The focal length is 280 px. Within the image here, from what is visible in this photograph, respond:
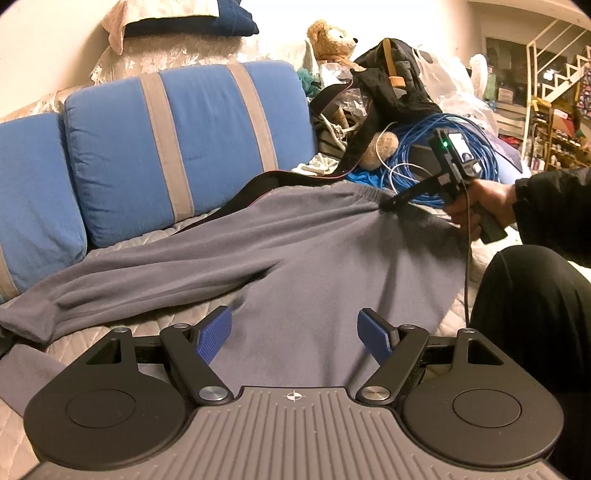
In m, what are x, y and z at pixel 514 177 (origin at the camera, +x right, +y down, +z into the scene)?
(0.548, -0.175, 0.508)

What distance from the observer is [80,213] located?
1.292 feet

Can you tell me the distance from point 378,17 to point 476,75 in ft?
2.851

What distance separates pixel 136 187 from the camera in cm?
43.2

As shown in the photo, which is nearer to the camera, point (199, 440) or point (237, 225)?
point (199, 440)

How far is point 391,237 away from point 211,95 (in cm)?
45.0

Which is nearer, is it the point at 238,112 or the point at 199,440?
the point at 199,440

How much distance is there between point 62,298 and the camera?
251 millimetres

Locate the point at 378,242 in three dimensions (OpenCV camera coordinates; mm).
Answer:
(125, -7, 400)

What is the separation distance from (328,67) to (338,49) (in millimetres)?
274

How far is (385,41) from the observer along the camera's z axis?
2.818 feet

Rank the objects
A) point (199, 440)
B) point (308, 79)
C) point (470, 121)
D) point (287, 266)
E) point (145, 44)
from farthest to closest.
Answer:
point (308, 79)
point (470, 121)
point (145, 44)
point (287, 266)
point (199, 440)

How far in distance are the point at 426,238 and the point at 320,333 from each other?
25.0cm

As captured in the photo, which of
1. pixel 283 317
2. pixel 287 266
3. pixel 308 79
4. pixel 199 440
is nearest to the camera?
pixel 199 440

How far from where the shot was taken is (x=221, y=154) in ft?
1.724

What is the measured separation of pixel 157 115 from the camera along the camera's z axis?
435 millimetres

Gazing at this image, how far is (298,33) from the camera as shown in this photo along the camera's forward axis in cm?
74.2

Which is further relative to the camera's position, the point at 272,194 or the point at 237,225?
the point at 272,194

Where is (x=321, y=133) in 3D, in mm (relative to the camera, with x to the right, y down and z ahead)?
(73, -301, 688)

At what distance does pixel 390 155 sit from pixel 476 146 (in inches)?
9.01

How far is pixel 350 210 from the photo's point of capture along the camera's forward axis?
478 millimetres

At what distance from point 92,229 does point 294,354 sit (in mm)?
422

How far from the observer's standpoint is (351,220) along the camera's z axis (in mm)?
459
